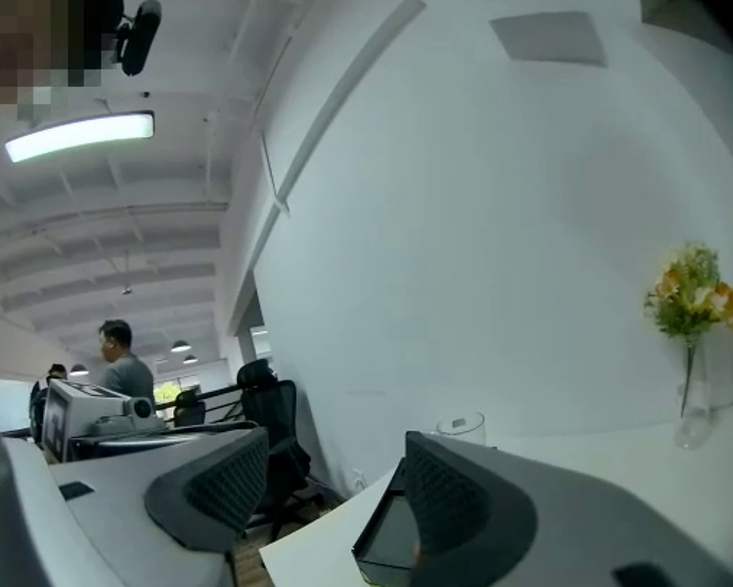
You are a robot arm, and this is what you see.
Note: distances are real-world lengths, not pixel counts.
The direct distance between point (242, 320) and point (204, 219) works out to 1.91 m.
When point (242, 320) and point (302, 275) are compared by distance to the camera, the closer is point (302, 275).
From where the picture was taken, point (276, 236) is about 1.47 m away.
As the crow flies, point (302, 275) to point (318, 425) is 1.00 m.
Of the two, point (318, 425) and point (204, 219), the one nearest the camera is point (318, 425).
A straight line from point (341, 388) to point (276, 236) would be 1.13 m long.
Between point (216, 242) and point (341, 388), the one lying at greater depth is point (216, 242).
